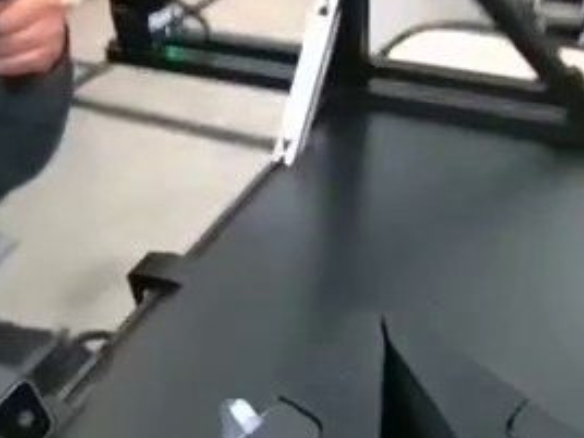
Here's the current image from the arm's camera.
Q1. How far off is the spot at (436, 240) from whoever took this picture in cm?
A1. 48.8 centimetres.

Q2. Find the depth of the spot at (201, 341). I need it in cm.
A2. 43.1 centimetres.

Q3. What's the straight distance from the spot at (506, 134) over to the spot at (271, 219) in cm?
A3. 21.7 centimetres.

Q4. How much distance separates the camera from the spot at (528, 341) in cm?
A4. 41.0 centimetres.

